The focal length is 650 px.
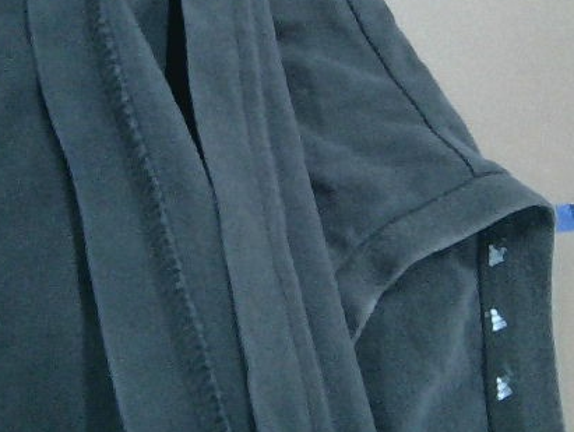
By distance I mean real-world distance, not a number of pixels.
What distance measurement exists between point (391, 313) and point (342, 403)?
30 millimetres

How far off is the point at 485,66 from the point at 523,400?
0.385ft

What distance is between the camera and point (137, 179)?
6.77 inches

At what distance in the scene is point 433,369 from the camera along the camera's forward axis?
0.186m

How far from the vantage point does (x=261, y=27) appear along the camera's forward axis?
0.645 ft

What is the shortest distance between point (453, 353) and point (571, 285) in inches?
2.28

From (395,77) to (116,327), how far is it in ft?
0.394

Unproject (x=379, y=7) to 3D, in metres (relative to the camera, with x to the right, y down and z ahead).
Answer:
(0.032, -0.071, 0.219)

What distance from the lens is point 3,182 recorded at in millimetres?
160

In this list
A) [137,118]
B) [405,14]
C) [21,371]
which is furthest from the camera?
[405,14]

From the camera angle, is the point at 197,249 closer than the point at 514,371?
Yes

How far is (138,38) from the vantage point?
0.181 metres

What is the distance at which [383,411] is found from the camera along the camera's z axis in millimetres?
176

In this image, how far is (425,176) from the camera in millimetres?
201

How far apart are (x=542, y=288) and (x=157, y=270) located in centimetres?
12.2

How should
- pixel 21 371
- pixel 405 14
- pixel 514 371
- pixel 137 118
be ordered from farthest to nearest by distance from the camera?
pixel 405 14
pixel 514 371
pixel 137 118
pixel 21 371

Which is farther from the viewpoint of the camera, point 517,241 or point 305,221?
point 517,241

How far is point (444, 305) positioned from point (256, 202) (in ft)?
0.214

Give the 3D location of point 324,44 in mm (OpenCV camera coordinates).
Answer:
(12, -55, 204)

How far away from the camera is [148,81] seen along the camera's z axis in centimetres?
17.9

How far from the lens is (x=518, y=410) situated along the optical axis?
195 millimetres

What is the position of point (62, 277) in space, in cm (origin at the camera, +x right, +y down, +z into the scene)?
(-5.5, 1.5, 16.0)
